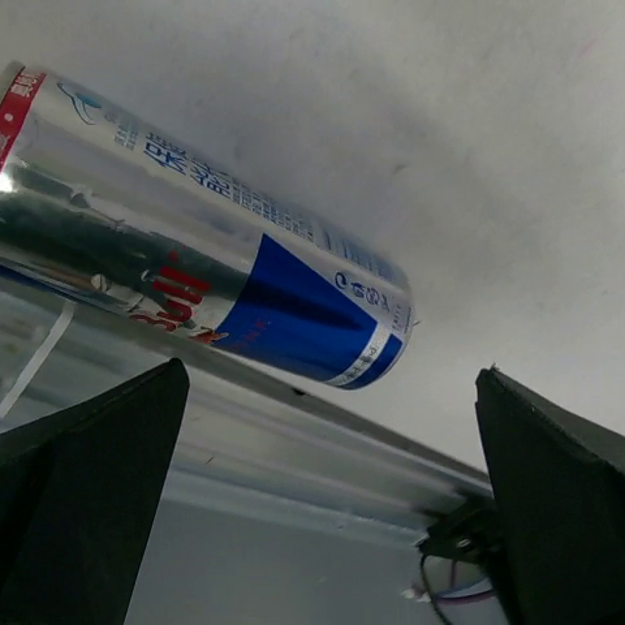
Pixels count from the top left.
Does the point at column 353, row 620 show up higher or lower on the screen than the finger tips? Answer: Lower.
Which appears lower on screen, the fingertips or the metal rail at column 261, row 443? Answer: The metal rail at column 261, row 443.
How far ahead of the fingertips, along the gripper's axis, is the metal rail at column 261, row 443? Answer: 37 mm.
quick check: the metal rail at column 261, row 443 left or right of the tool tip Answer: Left.
